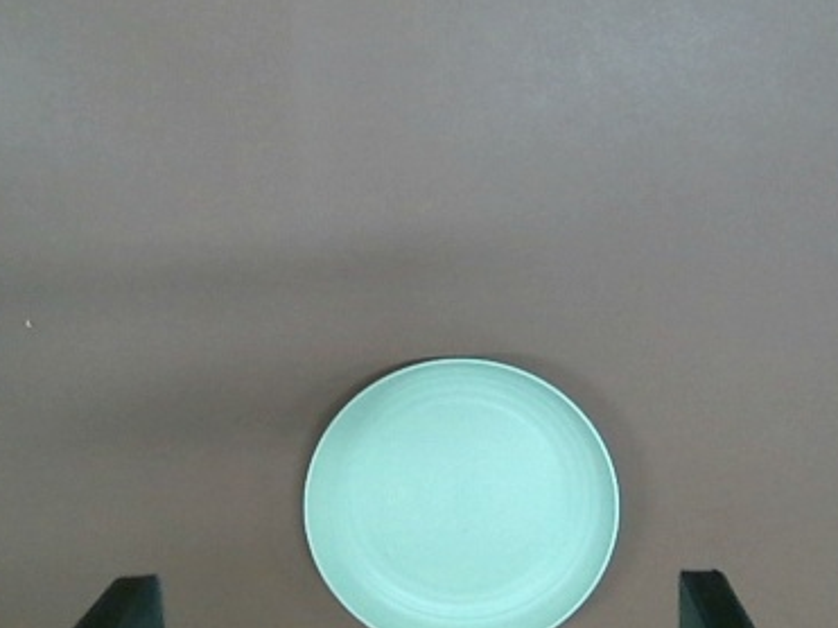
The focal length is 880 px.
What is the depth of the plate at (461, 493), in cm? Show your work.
Actual size ≈ 22.4 cm
Opposite edges: (306, 507), (617, 507)
Size in the image = 617 - 306 = 311 px
Distance from the camera = focal length × actual size / size in the image = 880 × 22.4 / 311 = 63.4 cm
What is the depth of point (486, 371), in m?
0.619
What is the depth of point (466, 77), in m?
0.594
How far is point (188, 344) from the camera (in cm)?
62.7
